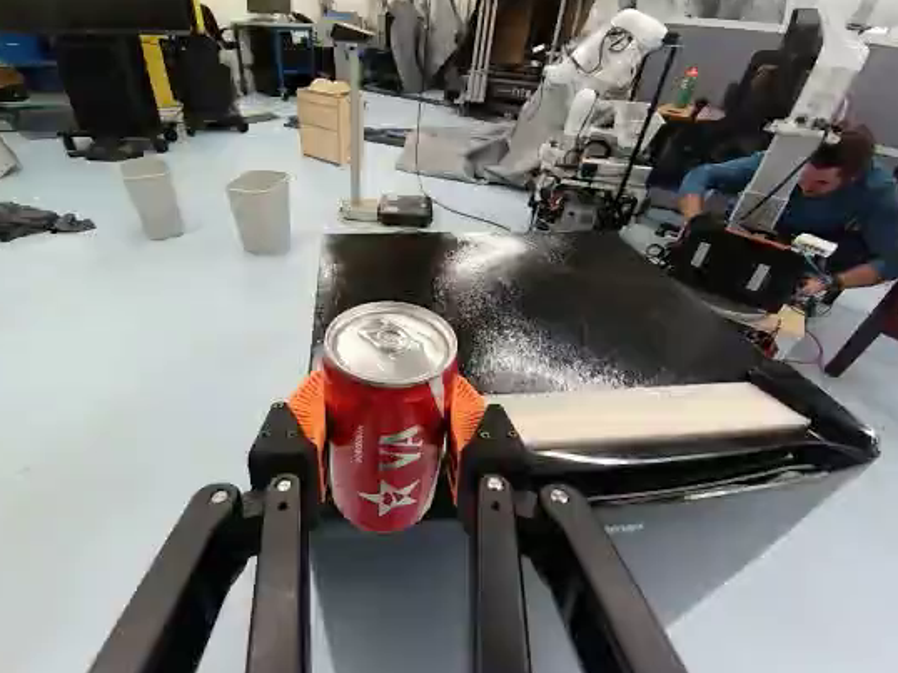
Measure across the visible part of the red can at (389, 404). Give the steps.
Physical size ~ 12.1 cm
Opposite edges: (389, 303), (389, 530)
Apparent size = 530 - 303 = 227 px
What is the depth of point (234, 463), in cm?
118.1
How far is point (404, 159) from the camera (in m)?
3.679
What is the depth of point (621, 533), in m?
0.324
